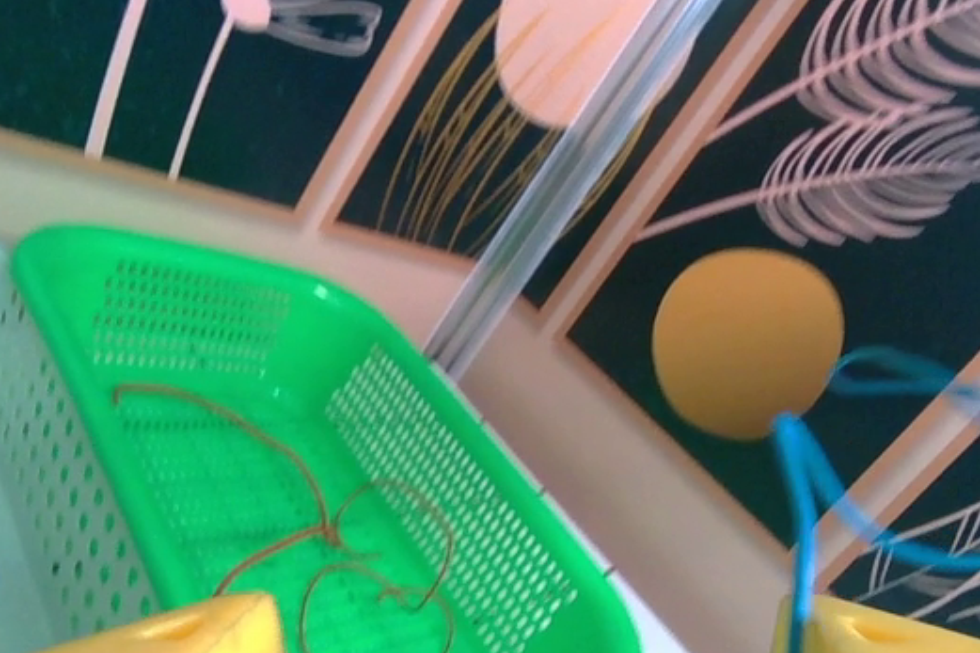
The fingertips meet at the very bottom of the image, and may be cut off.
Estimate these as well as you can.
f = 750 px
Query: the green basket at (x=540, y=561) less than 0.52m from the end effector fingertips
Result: Yep
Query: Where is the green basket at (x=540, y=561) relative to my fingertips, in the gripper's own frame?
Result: Right by 0.011m, then down by 0.248m, then forward by 0.291m
